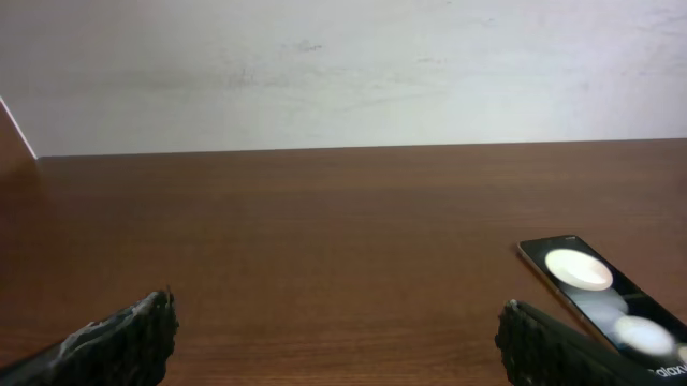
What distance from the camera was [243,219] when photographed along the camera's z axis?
0.439m

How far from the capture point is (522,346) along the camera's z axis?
3.48 inches

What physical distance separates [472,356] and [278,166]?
1.310 ft

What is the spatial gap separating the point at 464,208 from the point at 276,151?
335 mm

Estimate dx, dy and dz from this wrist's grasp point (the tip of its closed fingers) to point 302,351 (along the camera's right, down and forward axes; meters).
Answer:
(-0.033, 0.091, 0.180)

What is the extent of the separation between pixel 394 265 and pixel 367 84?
32.7cm

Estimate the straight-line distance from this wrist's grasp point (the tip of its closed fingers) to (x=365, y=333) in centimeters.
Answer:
21.0

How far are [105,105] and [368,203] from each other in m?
0.479

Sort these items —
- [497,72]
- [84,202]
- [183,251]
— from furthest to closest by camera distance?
[497,72] → [84,202] → [183,251]

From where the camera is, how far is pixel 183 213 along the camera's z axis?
1.488 feet

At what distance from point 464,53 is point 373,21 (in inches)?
5.95

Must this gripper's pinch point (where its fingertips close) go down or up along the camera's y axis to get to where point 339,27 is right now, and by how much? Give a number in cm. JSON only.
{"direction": "up", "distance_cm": 28.5}

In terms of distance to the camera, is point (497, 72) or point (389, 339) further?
point (497, 72)

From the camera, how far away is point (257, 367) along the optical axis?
0.265 meters

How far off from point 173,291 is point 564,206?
0.465 m

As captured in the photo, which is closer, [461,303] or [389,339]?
[389,339]

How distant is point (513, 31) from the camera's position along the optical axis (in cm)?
52.7

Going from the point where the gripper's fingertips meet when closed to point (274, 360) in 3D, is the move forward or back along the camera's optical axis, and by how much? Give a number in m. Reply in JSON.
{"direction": "forward", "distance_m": 0.174}

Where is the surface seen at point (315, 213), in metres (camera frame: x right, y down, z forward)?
(-0.038, 0.025, 0.444)

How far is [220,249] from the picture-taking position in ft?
1.278

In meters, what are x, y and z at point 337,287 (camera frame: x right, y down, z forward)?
(-0.007, 0.090, 0.334)

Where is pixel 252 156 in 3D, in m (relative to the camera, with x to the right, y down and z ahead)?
(-0.160, -0.066, 0.605)

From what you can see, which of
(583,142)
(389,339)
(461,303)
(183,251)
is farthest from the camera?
(583,142)

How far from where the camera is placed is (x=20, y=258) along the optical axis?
386 mm

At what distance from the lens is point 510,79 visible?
0.563 m

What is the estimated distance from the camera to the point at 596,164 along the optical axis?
537 mm
